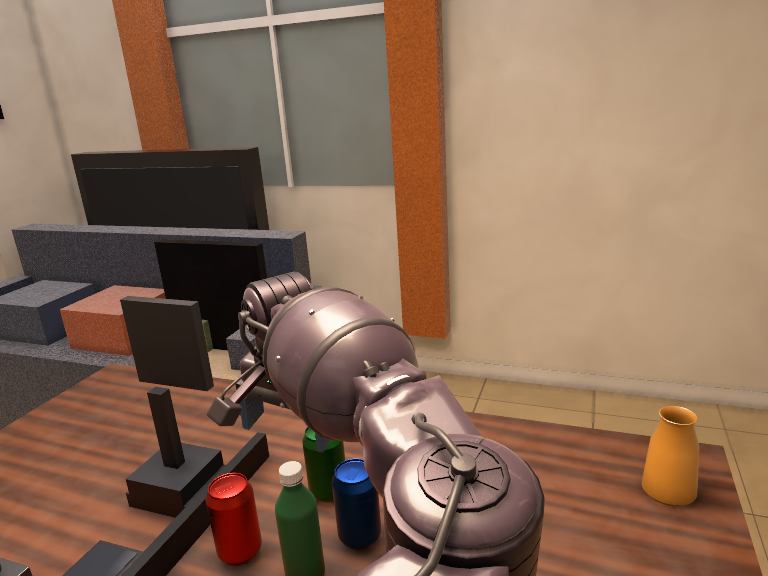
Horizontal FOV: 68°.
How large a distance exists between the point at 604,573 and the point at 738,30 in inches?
79.74

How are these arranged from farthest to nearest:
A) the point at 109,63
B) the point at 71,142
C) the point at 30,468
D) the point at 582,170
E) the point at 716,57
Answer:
the point at 71,142 → the point at 109,63 → the point at 582,170 → the point at 716,57 → the point at 30,468

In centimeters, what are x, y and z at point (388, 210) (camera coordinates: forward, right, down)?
(270.2, 2.1, -36.5)

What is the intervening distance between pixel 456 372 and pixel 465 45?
1509 mm

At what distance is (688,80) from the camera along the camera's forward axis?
83.33 inches

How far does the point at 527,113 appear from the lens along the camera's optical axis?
234.6 centimetres

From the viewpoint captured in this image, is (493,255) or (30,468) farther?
(493,255)

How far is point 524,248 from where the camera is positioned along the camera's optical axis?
100.05 inches

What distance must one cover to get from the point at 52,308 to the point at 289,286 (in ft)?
7.58

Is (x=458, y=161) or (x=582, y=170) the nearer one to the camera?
(x=582, y=170)

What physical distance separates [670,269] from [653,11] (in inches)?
38.98

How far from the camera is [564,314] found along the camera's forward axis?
2581mm

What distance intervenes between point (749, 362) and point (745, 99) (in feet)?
3.47

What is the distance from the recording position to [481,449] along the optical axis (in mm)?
367

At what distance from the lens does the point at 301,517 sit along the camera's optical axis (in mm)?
742

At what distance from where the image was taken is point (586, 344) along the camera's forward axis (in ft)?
8.51

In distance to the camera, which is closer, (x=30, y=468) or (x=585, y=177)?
(x=30, y=468)

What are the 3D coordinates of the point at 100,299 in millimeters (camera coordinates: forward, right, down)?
(2473, -1223, 50)

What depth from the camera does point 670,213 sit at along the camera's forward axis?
2290mm

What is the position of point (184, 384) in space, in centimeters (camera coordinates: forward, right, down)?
(94.4, -32.9, 15.9)

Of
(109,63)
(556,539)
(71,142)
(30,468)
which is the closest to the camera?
(556,539)

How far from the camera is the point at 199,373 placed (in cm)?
92.4

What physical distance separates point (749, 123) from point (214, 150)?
211.4cm
